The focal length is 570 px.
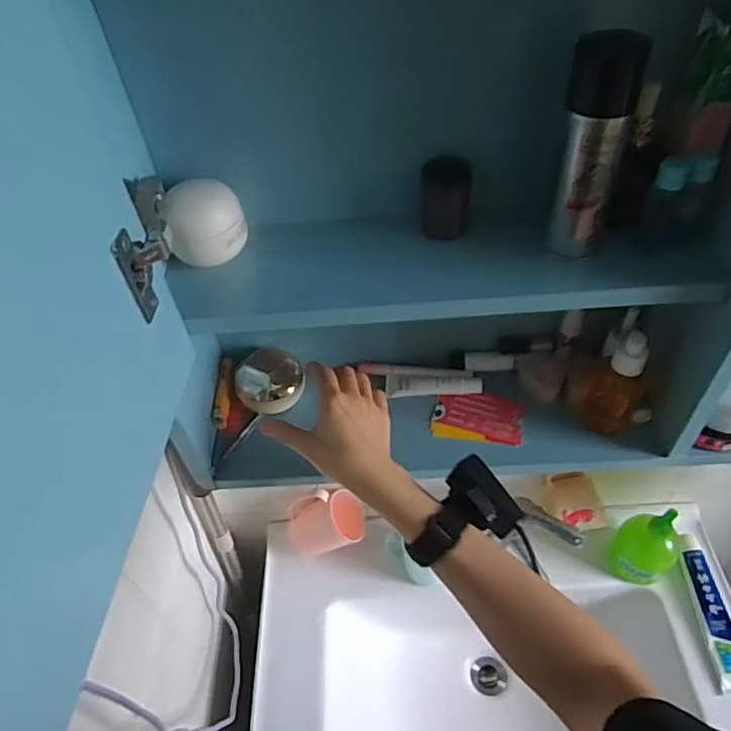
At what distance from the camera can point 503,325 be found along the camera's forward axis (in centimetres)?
61.2

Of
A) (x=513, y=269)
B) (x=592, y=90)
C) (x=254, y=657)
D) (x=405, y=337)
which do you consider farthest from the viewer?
(x=254, y=657)

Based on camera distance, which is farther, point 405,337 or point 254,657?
point 254,657

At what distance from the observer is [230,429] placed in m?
0.598

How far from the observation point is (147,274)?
383 mm

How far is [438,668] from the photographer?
858mm

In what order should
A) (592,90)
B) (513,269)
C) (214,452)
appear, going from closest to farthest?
1. (592,90)
2. (513,269)
3. (214,452)

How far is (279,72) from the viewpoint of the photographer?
1.646 ft

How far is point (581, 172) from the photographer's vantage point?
1.305 feet

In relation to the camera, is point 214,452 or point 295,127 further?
point 214,452

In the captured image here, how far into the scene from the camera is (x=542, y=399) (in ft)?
1.964

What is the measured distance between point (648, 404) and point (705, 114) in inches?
11.00

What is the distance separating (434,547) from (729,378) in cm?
27.5

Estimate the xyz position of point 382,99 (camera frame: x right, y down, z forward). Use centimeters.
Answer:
(1.5, -23.9, 51.3)

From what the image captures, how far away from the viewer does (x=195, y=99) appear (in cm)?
48.5

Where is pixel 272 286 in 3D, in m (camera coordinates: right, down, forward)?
(-0.084, -0.071, 0.512)

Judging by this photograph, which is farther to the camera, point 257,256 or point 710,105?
point 257,256

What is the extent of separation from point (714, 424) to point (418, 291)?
0.293 meters

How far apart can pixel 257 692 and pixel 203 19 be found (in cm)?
81.6

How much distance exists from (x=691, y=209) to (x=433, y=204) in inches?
7.54

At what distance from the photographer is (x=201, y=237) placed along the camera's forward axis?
447mm

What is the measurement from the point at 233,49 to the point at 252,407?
13.18 inches

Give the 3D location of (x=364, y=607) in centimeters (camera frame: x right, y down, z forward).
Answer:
(-0.1, 37.5, 88.6)
